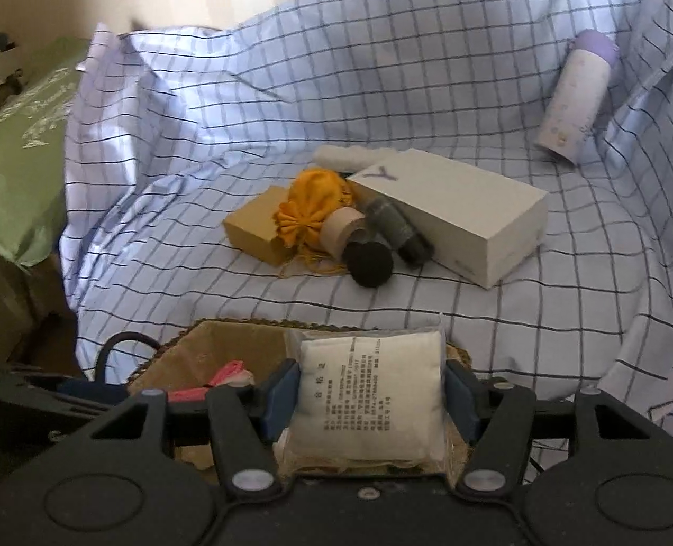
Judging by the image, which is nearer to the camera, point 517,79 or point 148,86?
point 517,79

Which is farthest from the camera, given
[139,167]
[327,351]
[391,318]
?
[139,167]

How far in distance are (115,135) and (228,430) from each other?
590mm

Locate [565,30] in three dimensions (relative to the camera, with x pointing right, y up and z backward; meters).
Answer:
(0.297, 0.327, -0.388)

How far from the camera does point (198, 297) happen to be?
37.8 centimetres

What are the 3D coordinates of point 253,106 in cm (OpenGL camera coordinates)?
(-13.8, 26.9, -59.2)

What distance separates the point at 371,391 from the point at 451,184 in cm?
26.6

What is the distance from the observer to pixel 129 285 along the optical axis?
1.443 ft

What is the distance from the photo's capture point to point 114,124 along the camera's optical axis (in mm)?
508

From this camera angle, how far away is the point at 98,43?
1.645ft

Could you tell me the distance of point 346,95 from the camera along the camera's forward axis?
0.575 m

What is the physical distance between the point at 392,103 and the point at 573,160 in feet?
0.929

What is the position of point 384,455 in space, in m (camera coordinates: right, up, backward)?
(0.014, -0.056, -0.111)

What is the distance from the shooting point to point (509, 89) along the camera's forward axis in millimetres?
475

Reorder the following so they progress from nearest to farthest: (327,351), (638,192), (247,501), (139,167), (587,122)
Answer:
(247,501) → (327,351) → (638,192) → (587,122) → (139,167)

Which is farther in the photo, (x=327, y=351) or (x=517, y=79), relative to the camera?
(x=517, y=79)

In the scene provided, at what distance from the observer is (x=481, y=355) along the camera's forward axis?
26.9 centimetres

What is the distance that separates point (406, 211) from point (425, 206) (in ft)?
0.068

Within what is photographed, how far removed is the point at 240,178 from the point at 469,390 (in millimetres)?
548

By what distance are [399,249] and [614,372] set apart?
0.199 metres

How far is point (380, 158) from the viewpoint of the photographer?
17.53 inches

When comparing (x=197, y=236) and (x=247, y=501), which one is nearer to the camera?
(x=247, y=501)

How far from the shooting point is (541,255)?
0.309 m
